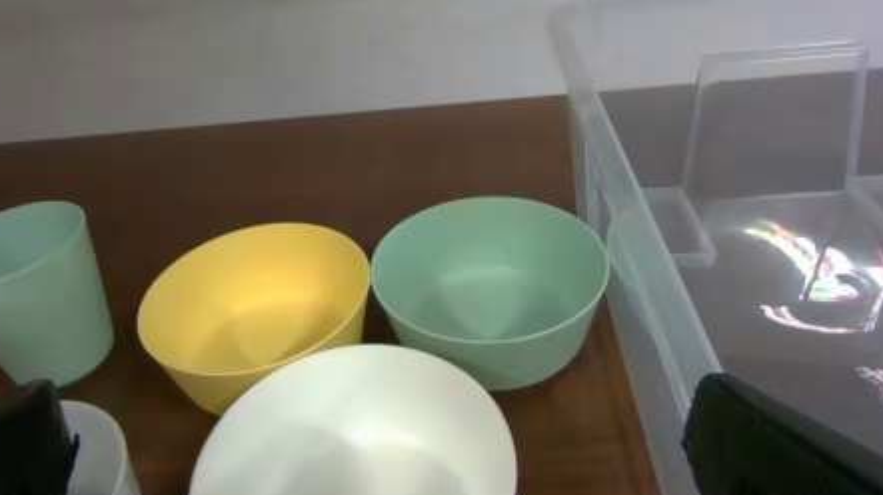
Q: For the pale green cup at 12,244 to have a larger x coordinate than the mint cup at 492,264, which way must the x-axis increase across the image: right or left?
A: left
Q: From the camera's view, is it false that the pale green cup at 12,244 is to the left of the gripper?
A: no
